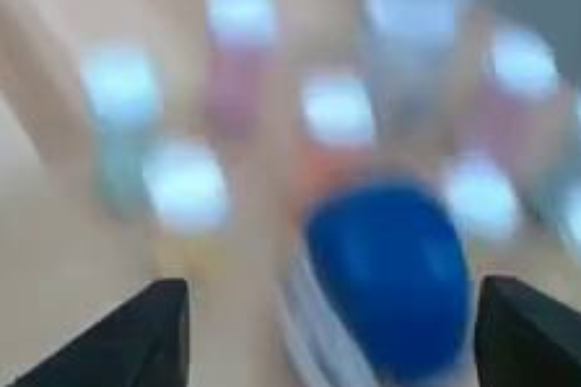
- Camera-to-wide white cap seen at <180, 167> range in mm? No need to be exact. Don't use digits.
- Two hundred eighty-six millimetres.
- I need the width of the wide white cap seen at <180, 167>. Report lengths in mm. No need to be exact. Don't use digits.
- Twenty-six millimetres.
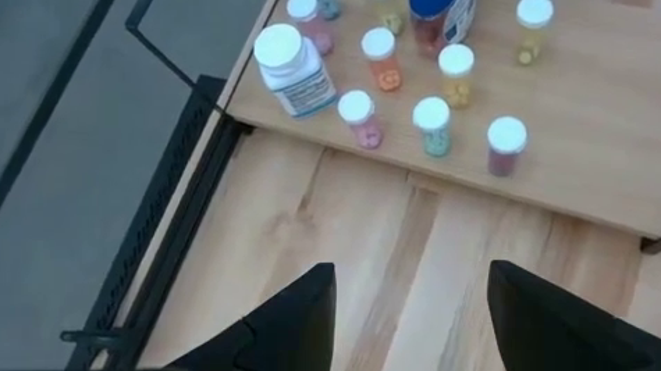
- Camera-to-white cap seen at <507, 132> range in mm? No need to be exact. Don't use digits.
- Three hundred eighteen millimetres.
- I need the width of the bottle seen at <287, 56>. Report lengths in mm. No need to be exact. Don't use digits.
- Fifty millimetres.
